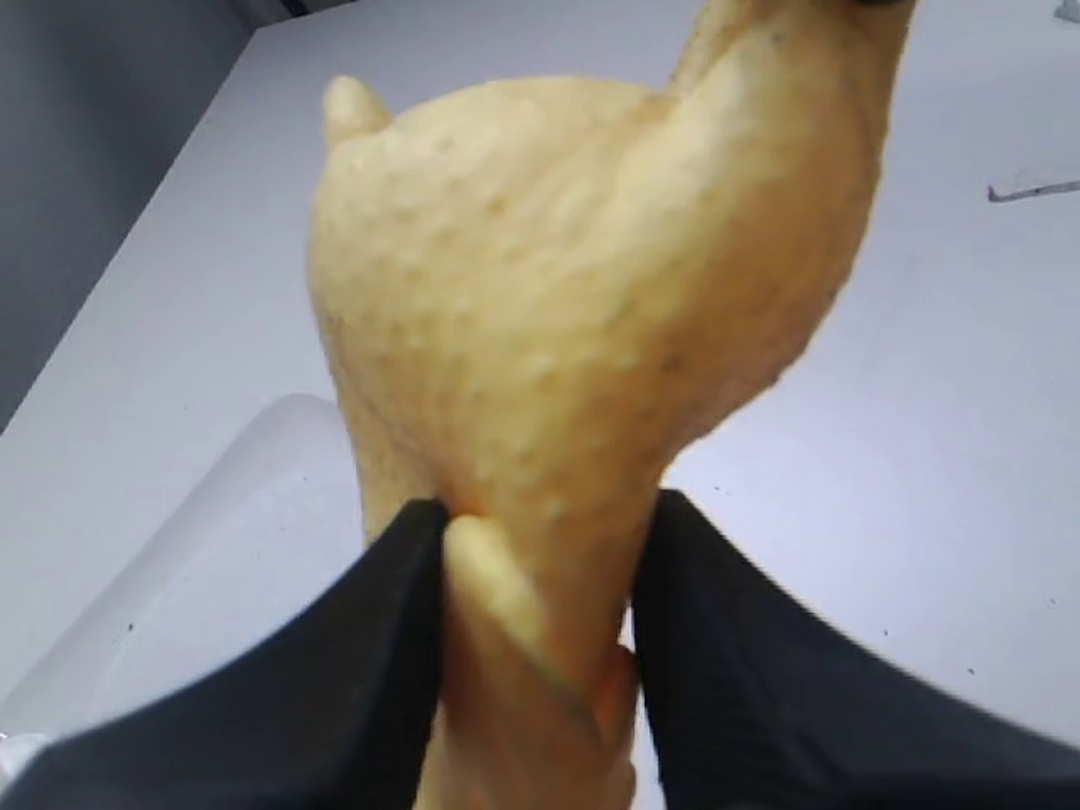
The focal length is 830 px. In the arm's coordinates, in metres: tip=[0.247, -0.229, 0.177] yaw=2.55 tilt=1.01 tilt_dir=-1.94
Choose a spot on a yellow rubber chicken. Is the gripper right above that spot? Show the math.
Yellow rubber chicken: pixel (574, 338)
Spot straight below the gripper: (547, 588)
Error right in the image ~ 0.019 m
Error up in the image ~ 0.007 m
Image right, in the arm's axes = (cos(yaw), sin(yaw)) = (cos(2.55), sin(2.55)) = (-0.830, 0.558)
Image up, in the arm's axes = (-sin(yaw), cos(yaw)) = (-0.558, -0.830)
Move = error right * image right + error up * image up = 0.019 * (-0.830, 0.558) + 0.007 * (-0.558, -0.830) = (-0.020, 0.005) m
Goal = tip + move = (0.247, -0.229) + (-0.020, 0.005) = (0.227, -0.224) m
Length of the move = sqrt((-0.020)**2 + 0.005**2) = 0.021 m
Lined up (within 0.02 m)? 0.021 >= 0.02, so no
